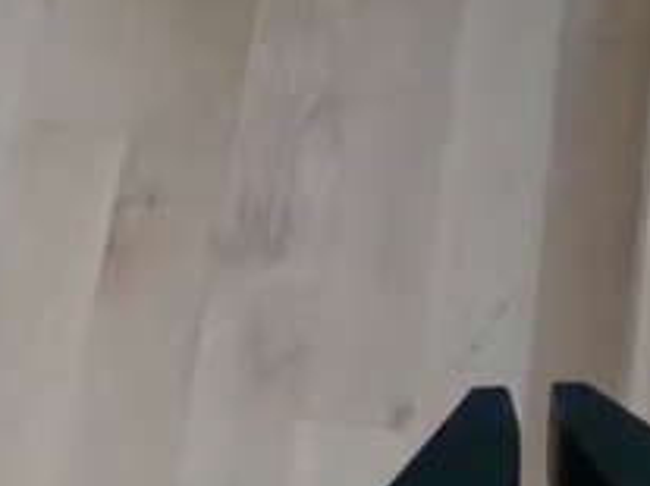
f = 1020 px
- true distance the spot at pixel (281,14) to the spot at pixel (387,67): 2.2 inches
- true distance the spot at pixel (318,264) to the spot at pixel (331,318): 1.0 inches
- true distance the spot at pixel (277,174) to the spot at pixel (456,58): 3.9 inches
